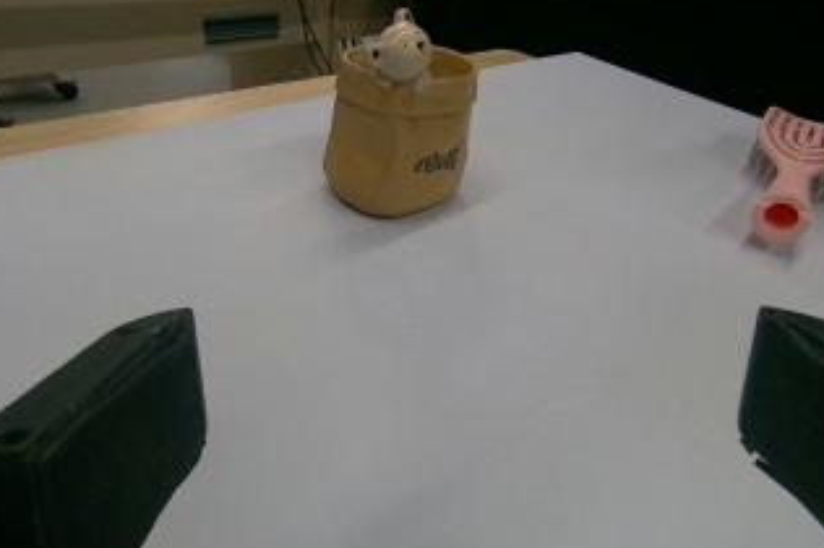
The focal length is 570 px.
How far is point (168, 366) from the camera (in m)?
0.078
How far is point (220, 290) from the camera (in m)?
0.255
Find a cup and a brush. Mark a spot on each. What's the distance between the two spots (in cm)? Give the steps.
Cup: at (400, 131), depth ≈ 29.1 cm
Brush: at (804, 165), depth ≈ 38.3 cm
Difference in the image plane ≈ 27.5 cm
Depth difference = 38.3 - 29.1 = 9.2 cm
Distance = √(difference in the image plane² + depth difference²) = √(27.5² + 9.2²) = 29.0 cm
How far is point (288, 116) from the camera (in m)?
0.430
